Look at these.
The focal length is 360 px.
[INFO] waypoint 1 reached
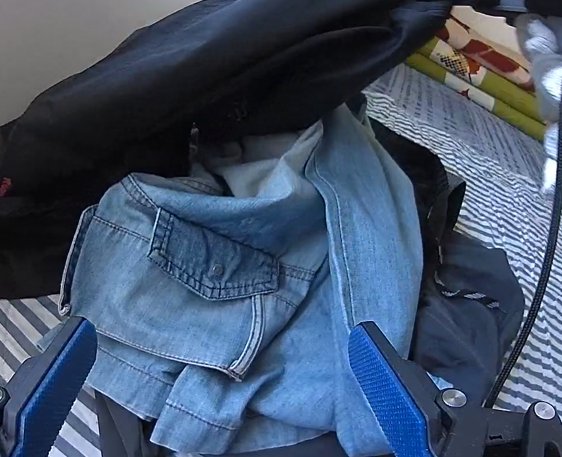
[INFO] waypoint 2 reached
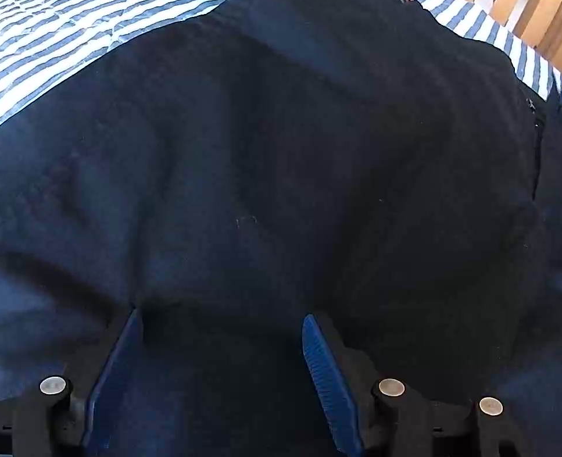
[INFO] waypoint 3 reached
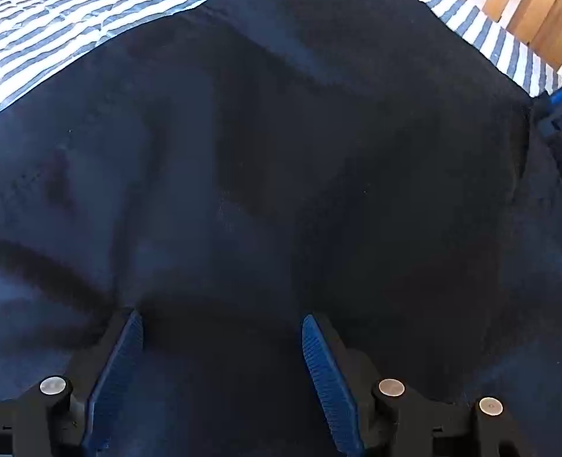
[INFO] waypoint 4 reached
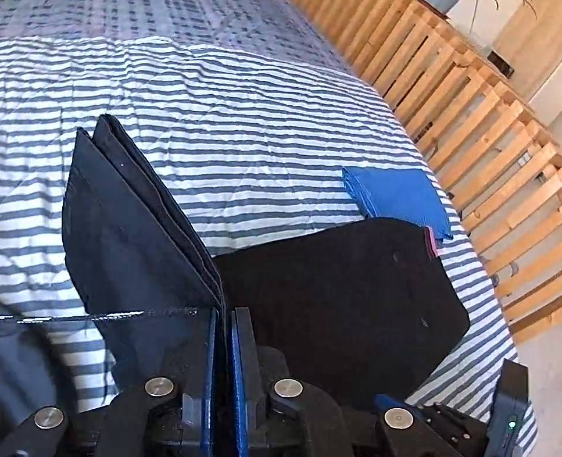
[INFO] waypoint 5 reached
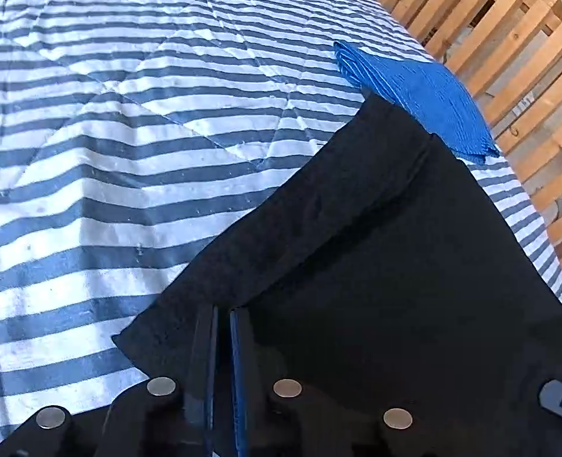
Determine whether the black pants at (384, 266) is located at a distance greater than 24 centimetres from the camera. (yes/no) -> no
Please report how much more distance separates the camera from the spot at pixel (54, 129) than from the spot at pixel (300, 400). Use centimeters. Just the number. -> 9.0
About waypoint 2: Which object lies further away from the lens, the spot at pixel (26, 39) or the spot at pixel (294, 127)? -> spot at pixel (26, 39)
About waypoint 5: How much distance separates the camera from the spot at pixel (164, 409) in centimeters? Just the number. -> 6.8
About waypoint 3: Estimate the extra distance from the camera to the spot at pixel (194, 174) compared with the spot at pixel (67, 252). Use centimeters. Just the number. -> 2.2
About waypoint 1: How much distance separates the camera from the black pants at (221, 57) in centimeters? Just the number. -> 19.8
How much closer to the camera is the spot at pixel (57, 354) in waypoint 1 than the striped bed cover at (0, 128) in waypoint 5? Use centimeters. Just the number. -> 7.5
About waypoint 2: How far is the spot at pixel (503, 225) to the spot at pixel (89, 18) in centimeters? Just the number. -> 30.0
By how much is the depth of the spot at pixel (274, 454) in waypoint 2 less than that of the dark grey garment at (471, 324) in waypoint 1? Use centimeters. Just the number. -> 21.7
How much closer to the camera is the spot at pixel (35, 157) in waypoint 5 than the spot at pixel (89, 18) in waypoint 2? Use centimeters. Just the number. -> 5.1
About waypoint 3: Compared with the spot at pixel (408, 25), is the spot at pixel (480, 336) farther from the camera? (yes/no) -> no
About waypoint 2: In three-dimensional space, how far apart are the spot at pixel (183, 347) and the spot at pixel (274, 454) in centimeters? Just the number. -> 4.7
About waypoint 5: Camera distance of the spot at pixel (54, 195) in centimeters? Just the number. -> 14.7
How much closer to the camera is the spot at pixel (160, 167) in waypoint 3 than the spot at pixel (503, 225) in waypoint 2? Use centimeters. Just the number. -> 2.6
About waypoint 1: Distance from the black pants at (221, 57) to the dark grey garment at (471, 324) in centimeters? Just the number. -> 32.6
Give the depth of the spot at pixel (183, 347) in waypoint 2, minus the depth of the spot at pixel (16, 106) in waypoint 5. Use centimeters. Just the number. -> -5.1
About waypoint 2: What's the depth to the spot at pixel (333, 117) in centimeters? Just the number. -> 16.3
